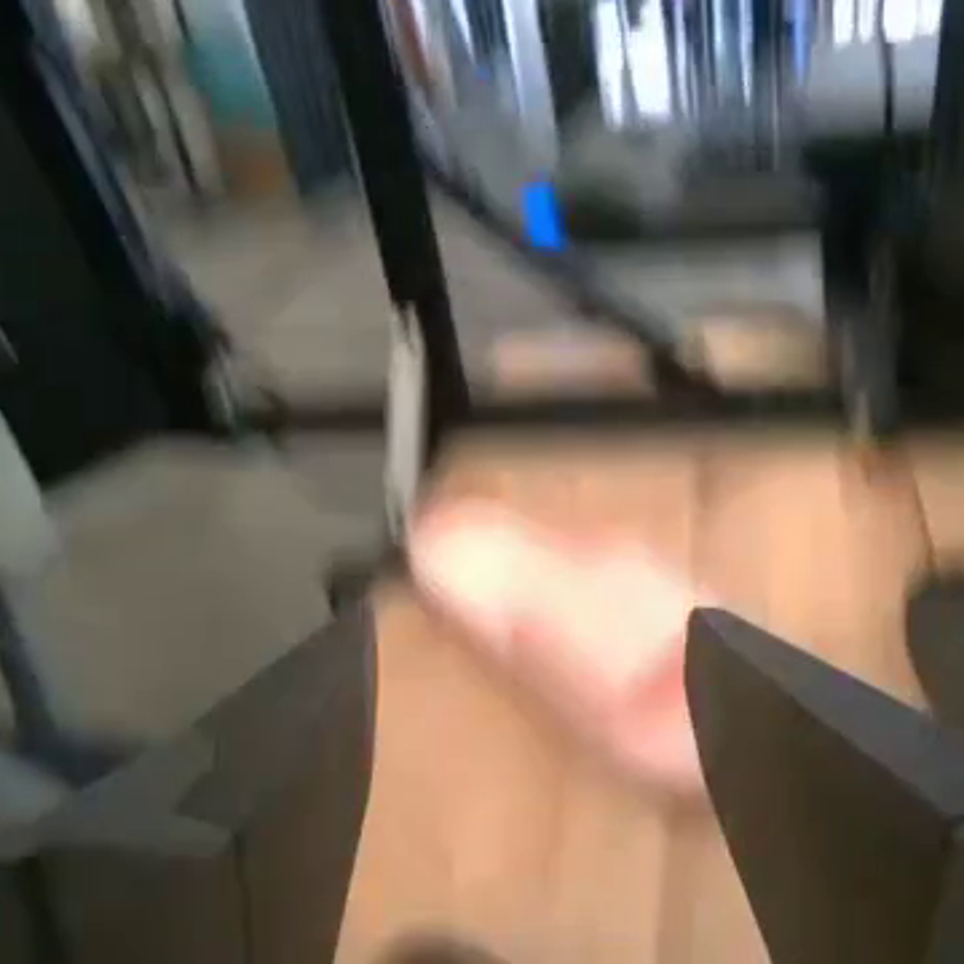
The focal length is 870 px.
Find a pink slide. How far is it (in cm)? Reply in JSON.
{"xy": [566, 606], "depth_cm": 44.0}
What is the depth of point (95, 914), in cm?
3.8
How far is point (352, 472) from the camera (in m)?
0.700
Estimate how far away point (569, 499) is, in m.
0.615
